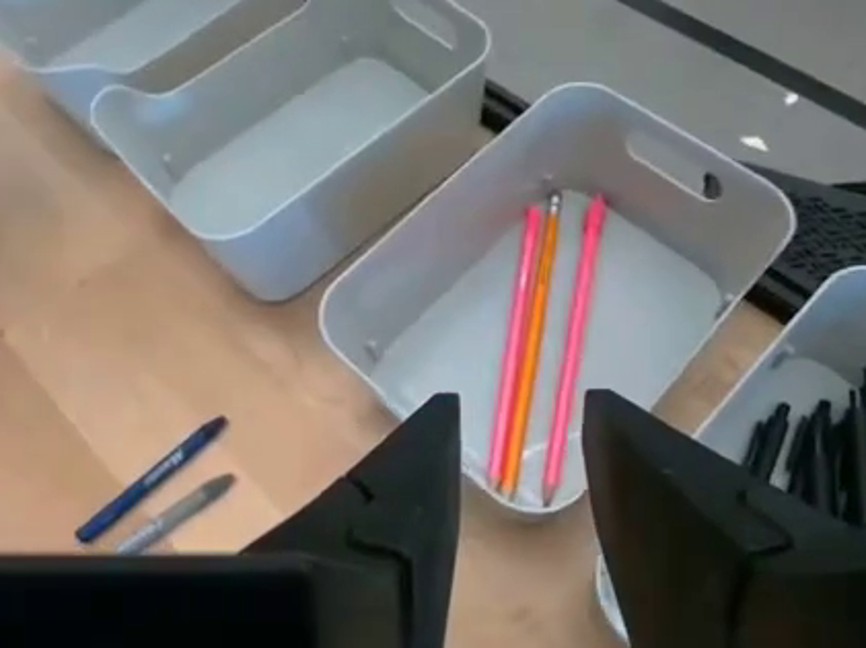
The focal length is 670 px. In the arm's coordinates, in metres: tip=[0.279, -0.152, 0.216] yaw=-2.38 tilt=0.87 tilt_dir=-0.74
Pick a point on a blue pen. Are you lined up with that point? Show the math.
Blue pen: at (212, 426)
Spot straight below the gripper: (515, 582)
Offset right in the picture ≈ -0.156 m
Offset up in the picture ≈ 0.076 m
Picture right, in the arm's axes = (cos(yaw), sin(yaw)) = (cos(-2.38), sin(-2.38)) = (-0.724, -0.690)
Picture up, in the arm's axes = (-sin(yaw), cos(yaw)) = (0.690, -0.724)
Move = offset right × picture right + offset up × picture up = -0.156 × (-0.724, -0.690) + 0.076 × (0.690, -0.724) = (0.165, 0.053) m
New position = tip + move = (0.279, -0.152) + (0.165, 0.053) = (0.444, -0.099) m
Distance to move = √(0.165² + 0.053²) = 0.173 m
Lined up (within 0.02 m)? 0.173 ≥ 0.02, so no
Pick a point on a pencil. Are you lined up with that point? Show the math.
Pencil: at (556, 198)
Spot straight below the gripper: (515, 582)
Offset right in the picture ≈ 0.033 m
Offset up in the picture ≈ 0.210 m
Picture right, in the arm's axes = (cos(yaw), sin(yaw)) = (cos(-2.38), sin(-2.38)) = (-0.724, -0.690)
Picture up, in the arm's axes = (-sin(yaw), cos(yaw)) = (0.690, -0.724)
Move = offset right × picture right + offset up × picture up = 0.033 × (-0.724, -0.690) + 0.210 × (0.690, -0.724) = (0.121, -0.175) m
New position = tip + move = (0.279, -0.152) + (0.121, -0.175) = (0.400, -0.327) m
Distance to move = √(0.121² + (-0.175)²) = 0.213 m
Lined up (within 0.02 m)? 0.213 ≥ 0.02, so no
